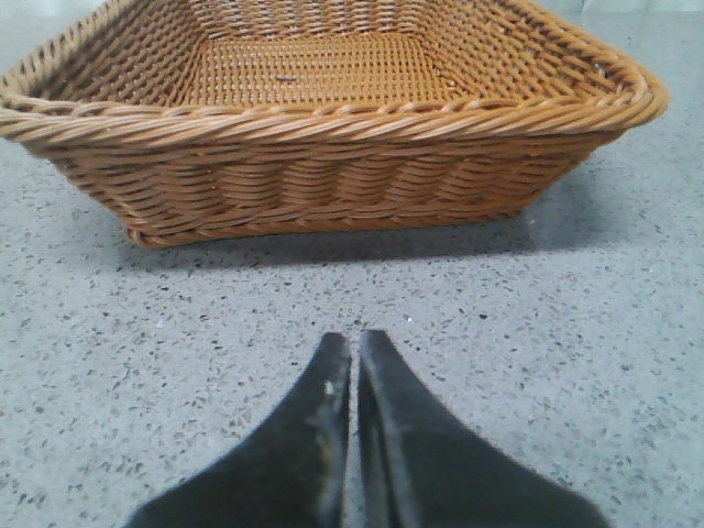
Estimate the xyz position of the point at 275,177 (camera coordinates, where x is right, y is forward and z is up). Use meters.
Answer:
(-0.028, 0.195, 0.023)

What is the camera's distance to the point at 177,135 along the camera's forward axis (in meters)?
0.168

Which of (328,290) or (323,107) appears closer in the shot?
(323,107)

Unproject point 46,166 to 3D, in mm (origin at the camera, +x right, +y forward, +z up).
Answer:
(-157, 281, 39)

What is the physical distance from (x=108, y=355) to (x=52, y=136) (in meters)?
0.070

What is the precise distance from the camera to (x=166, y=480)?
0.463 ft

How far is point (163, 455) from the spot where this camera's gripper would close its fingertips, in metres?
0.064

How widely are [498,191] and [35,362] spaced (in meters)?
0.176

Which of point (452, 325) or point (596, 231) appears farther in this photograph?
point (596, 231)

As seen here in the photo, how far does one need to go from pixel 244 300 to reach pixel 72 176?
0.239 ft

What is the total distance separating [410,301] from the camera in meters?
0.198

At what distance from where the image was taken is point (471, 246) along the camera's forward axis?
22.7 centimetres

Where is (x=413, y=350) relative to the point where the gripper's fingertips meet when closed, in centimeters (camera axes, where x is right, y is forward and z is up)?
(2.0, 6.2, -0.3)

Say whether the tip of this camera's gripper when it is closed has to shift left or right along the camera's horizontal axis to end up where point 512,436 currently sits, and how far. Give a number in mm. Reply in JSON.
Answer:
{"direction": "right", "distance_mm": 45}

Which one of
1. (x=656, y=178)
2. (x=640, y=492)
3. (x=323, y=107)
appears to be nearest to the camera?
(x=640, y=492)

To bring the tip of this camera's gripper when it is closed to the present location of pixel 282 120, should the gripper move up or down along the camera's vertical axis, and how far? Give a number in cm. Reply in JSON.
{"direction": "up", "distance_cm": 7.1}

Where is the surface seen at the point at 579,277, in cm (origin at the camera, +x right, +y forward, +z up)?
(8.7, 21.0, -1.4)

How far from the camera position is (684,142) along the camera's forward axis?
0.315 meters

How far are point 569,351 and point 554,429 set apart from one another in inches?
1.29

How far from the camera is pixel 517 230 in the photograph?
0.778 ft

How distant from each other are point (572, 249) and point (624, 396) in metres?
0.076

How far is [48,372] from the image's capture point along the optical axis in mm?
171

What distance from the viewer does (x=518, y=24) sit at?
29.5 centimetres

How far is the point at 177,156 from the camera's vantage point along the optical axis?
0.179 m

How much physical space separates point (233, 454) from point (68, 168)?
15.2 cm

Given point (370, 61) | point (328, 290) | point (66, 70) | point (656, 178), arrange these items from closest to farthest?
point (328, 290) < point (66, 70) < point (656, 178) < point (370, 61)

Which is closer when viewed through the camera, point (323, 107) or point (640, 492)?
point (640, 492)
